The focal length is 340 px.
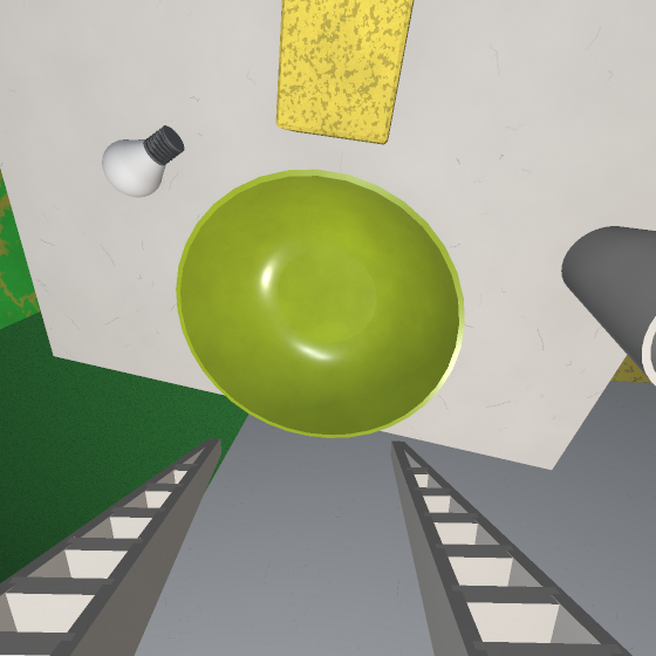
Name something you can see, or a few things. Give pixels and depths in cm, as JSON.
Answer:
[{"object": "bowl", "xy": [320, 303], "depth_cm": 25.9}, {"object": "bulb", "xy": [141, 162], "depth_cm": 21.0}, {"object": "sponge", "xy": [341, 67], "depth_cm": 16.9}]

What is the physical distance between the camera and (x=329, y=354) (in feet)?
0.90

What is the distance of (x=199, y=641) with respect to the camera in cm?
36.6

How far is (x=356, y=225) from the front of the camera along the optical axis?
21.8 centimetres

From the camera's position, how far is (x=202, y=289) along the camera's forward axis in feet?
0.75

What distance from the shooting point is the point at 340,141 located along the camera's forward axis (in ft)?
0.69

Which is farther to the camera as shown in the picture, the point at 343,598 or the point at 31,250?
the point at 343,598

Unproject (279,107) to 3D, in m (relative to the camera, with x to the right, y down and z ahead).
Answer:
(-0.026, -0.117, 0.181)

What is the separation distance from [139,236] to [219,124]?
10.6cm

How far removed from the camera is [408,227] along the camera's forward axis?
19.0 cm

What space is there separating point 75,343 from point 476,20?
39.2 cm

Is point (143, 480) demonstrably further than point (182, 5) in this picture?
Yes

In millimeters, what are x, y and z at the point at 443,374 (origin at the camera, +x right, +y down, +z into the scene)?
(71, 29, 210)

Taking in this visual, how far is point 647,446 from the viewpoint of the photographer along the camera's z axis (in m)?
0.55

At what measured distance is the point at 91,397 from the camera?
61.73 inches

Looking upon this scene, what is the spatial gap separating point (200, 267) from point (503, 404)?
0.825 ft

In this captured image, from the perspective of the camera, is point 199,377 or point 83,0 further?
point 199,377

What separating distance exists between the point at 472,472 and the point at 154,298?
1.675 ft
